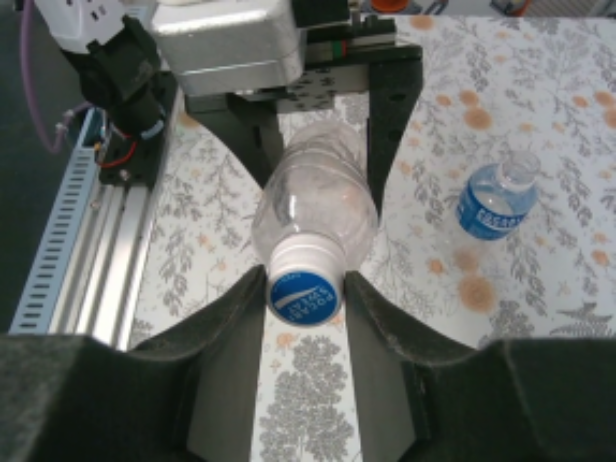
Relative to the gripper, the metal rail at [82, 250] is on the left.
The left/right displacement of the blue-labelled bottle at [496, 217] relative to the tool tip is 169 millimeters right.
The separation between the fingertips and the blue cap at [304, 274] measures 15 millimeters.
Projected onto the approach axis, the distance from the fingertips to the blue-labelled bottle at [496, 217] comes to 147 millimeters.
